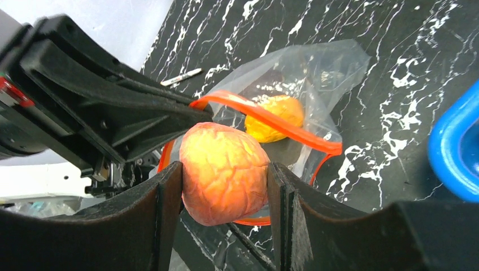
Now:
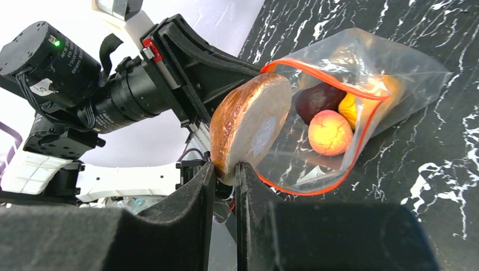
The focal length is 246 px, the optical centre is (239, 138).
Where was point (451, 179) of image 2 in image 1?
[370, 159]
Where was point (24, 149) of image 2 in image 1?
out of view
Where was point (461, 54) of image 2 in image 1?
[378, 45]
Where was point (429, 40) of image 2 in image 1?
[351, 30]
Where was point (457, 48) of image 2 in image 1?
[374, 39]
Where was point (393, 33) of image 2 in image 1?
[320, 19]
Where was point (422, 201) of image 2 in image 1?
[347, 182]
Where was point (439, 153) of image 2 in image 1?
[362, 136]
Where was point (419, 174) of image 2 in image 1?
[346, 156]
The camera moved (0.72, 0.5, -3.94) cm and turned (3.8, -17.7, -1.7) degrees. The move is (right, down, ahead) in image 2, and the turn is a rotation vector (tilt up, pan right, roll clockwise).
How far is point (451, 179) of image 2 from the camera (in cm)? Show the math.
Same point in image 1: (370, 159)
Lens distortion: small
Corrected for the turn = (370, 159) rotated by (-3.8, 17.7, 1.7) degrees = (492, 190)
Parallax in x = 492 - 451 = 41 px
Pixels from centre = 492 - 239 = 253 px
Depth = (focal length * move right - pixels from centre * move ahead) / parallax = (246 * 0.72 - 253 * (-3.94)) / 41 = (177.12 - (-996.82)) / 41 = 1173.94 / 41 = 28.6 cm
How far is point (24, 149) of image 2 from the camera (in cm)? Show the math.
Same point in image 1: out of view, so can't triangulate
Depth: about 29.5 cm
